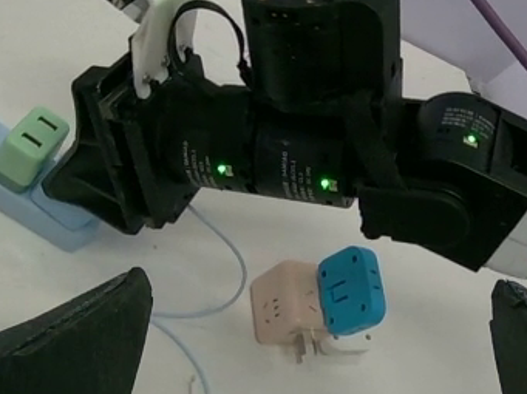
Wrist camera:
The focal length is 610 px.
Seen from the camera, which direction should I sweep my arm to get from the blue block near (351, 288) over to the green plug near (39, 133): left or right?
=> Left
Which direction should the blue block near (351, 288) be nudged, right or left, to bring it sideways toward the green plug near (39, 133) in the picture?
=> Left
